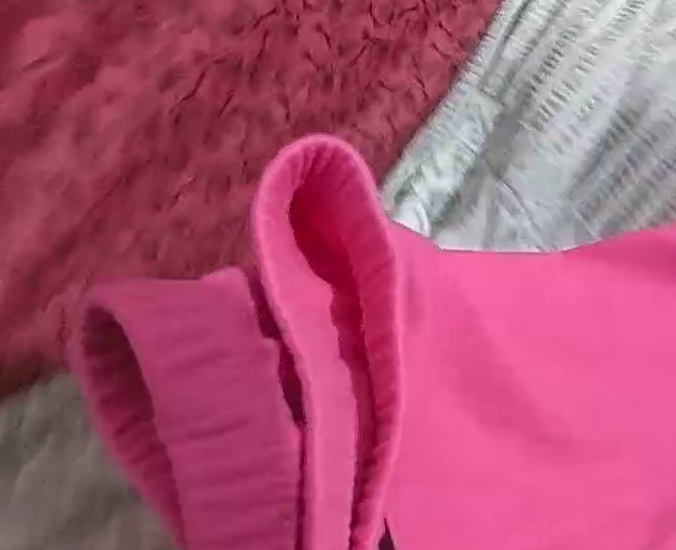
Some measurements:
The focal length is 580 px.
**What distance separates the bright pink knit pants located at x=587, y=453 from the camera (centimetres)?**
17.8 centimetres

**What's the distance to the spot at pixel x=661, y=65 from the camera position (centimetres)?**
33.6 centimetres

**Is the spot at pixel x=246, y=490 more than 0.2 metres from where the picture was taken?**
nope

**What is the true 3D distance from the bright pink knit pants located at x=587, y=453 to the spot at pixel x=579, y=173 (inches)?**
9.7 inches

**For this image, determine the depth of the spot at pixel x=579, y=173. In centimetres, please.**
37.1 centimetres

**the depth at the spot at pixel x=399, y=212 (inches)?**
14.7 inches

